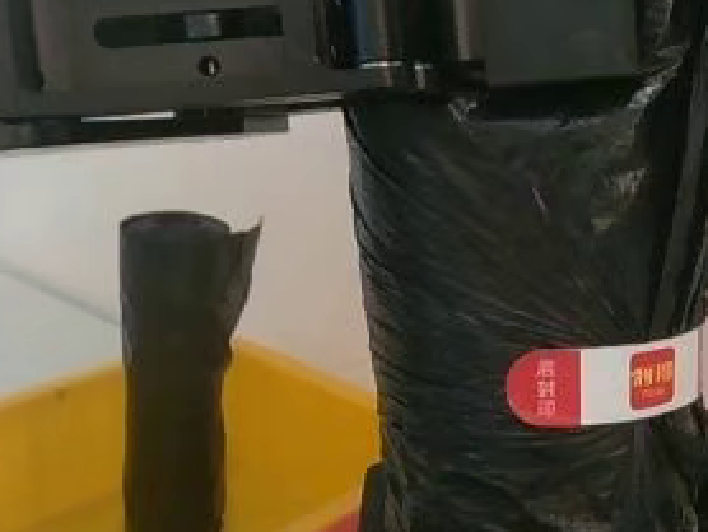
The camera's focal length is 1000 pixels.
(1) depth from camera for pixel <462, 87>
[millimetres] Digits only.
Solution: 117
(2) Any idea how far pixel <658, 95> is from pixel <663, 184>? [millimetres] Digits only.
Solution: 11
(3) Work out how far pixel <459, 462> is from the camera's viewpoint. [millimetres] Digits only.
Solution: 134
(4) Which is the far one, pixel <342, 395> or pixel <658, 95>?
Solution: pixel <342, 395>
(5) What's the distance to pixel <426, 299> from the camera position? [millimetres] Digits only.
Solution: 129
